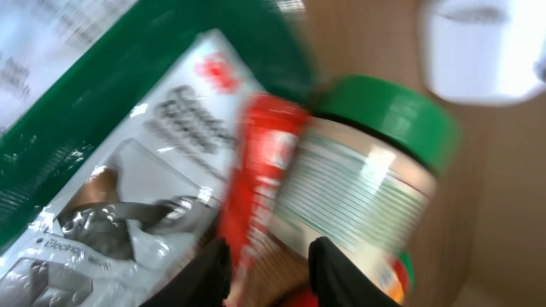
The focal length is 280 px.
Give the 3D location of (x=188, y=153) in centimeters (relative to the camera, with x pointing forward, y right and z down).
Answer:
(10.5, -3.2, 0.0)

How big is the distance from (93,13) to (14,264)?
77 mm

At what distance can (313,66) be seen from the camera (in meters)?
0.153

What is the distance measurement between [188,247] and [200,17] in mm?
92

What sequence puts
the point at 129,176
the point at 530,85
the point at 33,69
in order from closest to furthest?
1. the point at 33,69
2. the point at 129,176
3. the point at 530,85

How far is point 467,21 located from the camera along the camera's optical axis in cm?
17.8

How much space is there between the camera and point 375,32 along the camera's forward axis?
0.180 m

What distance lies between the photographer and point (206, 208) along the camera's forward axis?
0.119m

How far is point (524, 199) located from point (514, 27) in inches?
14.45

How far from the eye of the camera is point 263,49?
0.388ft

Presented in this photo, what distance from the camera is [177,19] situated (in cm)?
9.0

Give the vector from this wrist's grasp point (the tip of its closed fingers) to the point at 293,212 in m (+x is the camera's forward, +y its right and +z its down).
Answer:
(0.018, 0.009, -0.010)

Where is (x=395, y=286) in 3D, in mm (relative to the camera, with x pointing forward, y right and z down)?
(229, 101, 110)

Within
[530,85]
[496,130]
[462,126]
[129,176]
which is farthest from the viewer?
[496,130]

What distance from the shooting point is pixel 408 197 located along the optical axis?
0.118 meters

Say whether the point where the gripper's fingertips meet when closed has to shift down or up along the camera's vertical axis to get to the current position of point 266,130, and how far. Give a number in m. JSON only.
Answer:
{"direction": "up", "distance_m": 0.043}

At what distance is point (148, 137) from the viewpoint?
94mm

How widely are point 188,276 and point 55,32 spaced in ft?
0.239

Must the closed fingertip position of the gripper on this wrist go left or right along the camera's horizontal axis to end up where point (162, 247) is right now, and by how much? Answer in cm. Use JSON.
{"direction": "left", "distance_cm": 4.4}

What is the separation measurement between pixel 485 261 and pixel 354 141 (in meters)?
0.665

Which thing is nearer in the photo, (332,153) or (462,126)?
(332,153)

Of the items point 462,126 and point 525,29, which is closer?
point 525,29

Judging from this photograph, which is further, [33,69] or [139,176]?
[139,176]

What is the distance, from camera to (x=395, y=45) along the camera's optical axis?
198 mm

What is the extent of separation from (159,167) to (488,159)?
19.05 inches

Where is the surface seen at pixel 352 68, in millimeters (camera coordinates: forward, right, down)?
(177, 50, -55)

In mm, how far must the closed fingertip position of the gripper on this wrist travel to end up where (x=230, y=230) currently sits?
35
